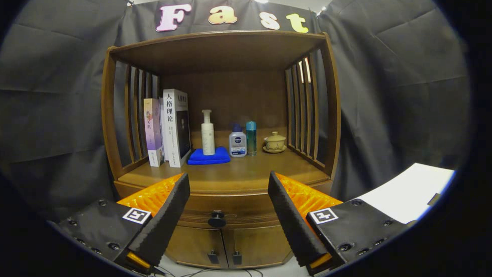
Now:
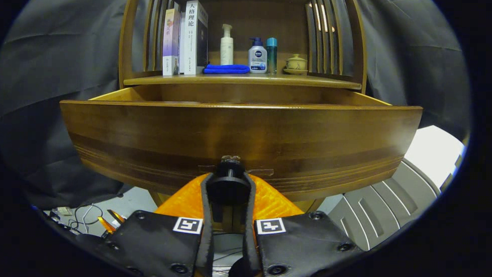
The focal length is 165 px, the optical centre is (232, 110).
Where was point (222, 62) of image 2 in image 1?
[204, 149]
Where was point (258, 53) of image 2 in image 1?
[237, 139]
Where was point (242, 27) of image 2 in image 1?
[222, 101]
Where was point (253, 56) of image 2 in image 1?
[232, 142]
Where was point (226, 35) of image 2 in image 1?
[206, 121]
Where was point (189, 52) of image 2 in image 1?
[172, 148]
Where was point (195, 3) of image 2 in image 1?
[172, 92]
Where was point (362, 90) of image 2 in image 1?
[332, 178]
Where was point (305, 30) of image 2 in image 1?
[285, 99]
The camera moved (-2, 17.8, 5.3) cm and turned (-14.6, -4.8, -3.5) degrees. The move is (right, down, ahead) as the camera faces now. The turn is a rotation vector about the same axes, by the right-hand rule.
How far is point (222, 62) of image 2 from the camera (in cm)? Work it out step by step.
In image 1: (204, 149)
Lens distortion: too large to triangulate
Depth by eye: about 51.7 cm
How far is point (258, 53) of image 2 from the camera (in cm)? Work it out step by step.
In image 1: (237, 139)
Lens distortion: too large to triangulate
Depth by eye: about 49.1 cm
